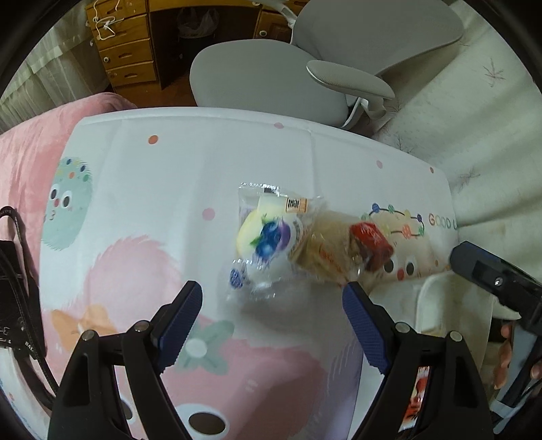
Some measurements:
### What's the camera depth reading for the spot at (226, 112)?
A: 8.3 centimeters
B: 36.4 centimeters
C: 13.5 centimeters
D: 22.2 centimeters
D

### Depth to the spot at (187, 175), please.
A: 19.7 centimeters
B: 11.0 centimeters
A

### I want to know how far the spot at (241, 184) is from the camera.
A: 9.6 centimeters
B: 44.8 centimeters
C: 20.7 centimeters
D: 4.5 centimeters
C

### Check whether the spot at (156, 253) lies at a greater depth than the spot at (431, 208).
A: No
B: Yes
A

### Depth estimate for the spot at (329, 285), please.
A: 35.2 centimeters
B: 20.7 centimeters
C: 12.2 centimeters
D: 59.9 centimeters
B

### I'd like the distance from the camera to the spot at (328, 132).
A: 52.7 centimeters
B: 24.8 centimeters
B

